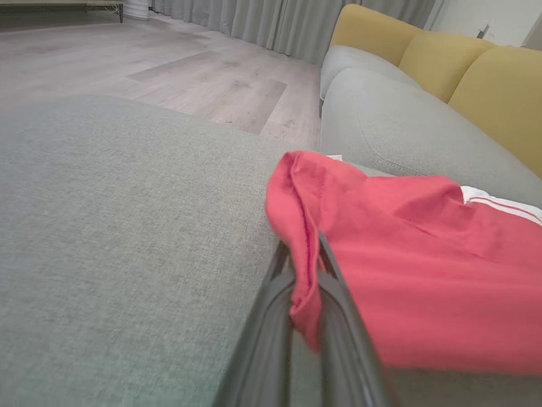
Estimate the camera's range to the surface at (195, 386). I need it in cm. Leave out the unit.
11.8
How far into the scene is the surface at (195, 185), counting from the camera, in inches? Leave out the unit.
9.1
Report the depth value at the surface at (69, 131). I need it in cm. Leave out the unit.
26.9
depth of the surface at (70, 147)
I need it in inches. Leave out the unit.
9.7
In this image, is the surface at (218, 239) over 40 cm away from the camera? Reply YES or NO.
NO
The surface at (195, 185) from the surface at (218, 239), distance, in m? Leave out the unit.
0.065
